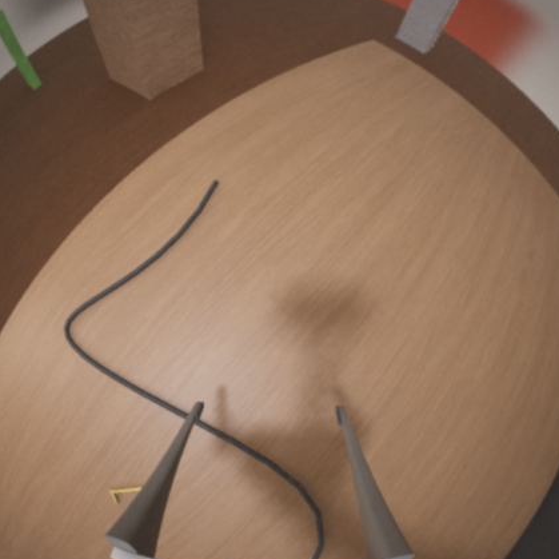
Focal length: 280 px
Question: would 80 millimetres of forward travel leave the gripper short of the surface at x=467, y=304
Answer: yes

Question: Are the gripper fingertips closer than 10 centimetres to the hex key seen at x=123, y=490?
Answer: no

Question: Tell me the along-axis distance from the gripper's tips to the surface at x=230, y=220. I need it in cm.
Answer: 11.8

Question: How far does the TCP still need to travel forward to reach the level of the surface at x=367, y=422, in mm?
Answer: 41

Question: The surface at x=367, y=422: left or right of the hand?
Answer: right

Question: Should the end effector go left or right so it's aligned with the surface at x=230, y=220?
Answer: left

